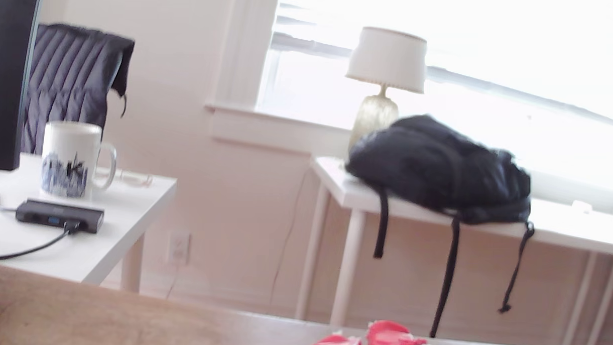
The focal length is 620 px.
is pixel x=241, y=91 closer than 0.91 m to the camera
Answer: no
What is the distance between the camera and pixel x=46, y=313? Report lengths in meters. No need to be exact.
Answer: 0.49
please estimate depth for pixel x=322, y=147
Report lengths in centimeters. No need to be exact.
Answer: 209
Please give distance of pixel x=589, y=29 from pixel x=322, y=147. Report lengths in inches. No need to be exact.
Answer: 44
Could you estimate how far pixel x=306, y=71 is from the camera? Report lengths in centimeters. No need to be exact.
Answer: 207
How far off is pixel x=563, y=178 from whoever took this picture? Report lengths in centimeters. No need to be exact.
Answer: 213
